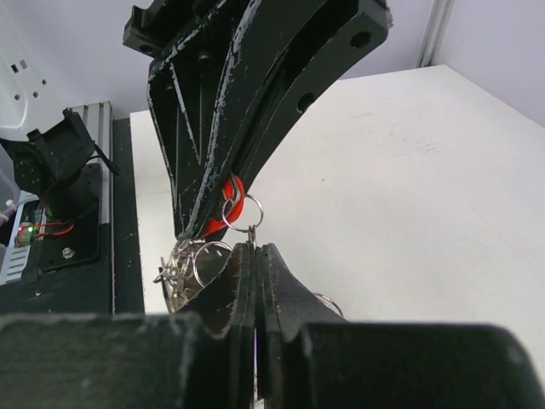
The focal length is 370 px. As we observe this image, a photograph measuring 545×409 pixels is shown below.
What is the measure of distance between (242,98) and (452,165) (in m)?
0.53

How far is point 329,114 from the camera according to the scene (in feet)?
2.27

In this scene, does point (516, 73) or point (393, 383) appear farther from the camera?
point (516, 73)

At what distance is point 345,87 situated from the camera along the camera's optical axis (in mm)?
769

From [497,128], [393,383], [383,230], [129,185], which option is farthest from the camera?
[497,128]

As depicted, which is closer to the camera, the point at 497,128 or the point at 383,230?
the point at 383,230

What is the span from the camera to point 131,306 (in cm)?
40.2

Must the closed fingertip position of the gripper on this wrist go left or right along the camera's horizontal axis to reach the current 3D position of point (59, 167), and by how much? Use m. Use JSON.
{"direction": "left", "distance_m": 0.237}

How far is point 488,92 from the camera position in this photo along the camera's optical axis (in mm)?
760

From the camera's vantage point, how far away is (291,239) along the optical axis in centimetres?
47.1

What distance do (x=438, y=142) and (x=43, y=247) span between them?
61.6 cm

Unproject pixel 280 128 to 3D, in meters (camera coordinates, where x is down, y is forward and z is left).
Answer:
(-0.032, 0.156, -0.003)

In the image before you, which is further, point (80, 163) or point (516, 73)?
point (516, 73)

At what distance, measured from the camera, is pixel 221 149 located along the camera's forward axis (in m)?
0.15

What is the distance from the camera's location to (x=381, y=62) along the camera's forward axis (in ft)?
2.83

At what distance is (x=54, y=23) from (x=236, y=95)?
2.123 ft

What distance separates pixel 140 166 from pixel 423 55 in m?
0.70

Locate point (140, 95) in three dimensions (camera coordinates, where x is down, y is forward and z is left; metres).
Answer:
(-0.221, 0.738, 0.268)

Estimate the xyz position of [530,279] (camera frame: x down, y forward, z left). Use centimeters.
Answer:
(8.7, 43.0, -29.8)

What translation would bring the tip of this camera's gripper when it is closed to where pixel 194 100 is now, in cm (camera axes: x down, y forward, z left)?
(-6.6, 1.6, 2.9)

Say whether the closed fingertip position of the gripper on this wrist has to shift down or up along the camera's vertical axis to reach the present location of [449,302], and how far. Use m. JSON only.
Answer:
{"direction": "down", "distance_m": 0.088}

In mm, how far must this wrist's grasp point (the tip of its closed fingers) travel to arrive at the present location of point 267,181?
406

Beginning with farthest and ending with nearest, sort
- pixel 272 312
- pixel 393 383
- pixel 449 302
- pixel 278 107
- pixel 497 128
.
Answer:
pixel 497 128 > pixel 449 302 > pixel 278 107 > pixel 272 312 > pixel 393 383

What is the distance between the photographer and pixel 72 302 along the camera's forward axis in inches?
15.68

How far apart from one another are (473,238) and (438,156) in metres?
0.17

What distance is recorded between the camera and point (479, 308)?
402 millimetres

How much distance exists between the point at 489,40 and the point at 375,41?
0.76 metres
